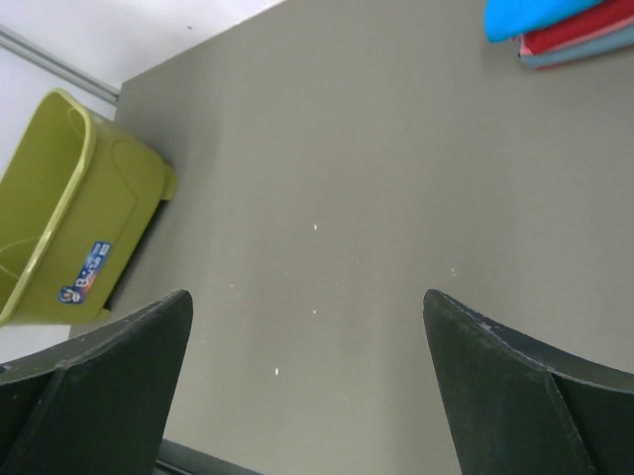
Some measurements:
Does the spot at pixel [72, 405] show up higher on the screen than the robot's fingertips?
no

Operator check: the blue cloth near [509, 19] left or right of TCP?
right

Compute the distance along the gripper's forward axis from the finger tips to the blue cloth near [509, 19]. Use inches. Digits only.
10.9

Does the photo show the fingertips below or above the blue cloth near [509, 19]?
below

